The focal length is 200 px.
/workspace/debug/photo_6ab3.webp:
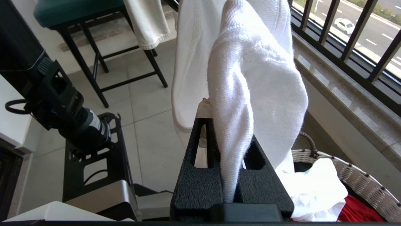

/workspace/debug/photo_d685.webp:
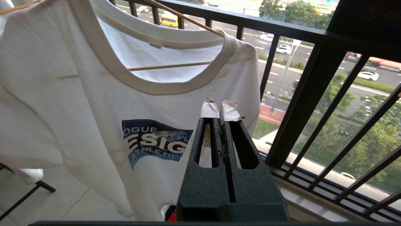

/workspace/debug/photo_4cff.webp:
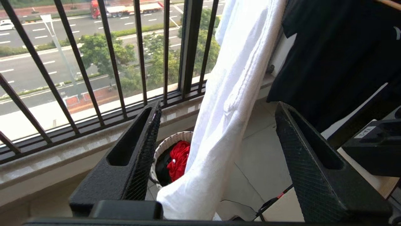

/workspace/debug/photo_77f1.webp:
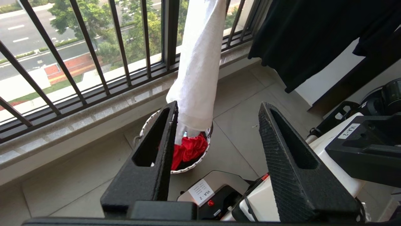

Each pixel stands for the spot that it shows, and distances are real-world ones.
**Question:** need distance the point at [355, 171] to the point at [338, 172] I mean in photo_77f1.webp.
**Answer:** Roughly 17 mm.

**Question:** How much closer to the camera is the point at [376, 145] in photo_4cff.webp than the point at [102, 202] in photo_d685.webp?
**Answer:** 750 mm.

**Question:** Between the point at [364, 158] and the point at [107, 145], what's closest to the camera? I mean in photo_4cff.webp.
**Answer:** The point at [364, 158].

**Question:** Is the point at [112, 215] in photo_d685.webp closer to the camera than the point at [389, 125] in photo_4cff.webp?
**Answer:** Nope.

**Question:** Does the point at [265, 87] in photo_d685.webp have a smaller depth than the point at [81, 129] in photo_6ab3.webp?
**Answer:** Nope.

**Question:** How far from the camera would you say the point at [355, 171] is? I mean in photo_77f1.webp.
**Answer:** Roughly 235 mm.

